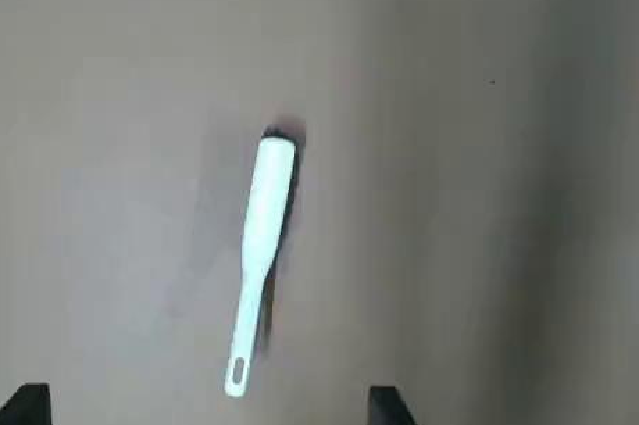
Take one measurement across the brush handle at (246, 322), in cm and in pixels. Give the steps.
True size ≈ 12.7 cm
Opposite edges: (234, 397), (253, 279)
Size in the image = √((253 − 234)² + (397 − 279)²) = 120 px
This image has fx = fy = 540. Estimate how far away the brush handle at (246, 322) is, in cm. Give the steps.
Distance from the camera = focal length × true size ÷ size in the image = 540 × 12.7 ÷ 120 = 57.1 cm
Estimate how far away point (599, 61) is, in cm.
57.1
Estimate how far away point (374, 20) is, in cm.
57.7
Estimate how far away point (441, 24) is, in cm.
57.4
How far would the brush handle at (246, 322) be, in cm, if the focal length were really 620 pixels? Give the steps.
Distance from the camera = focal length × true size ÷ size in the image = 620 × 12.7 ÷ 120 = 65.6 cm
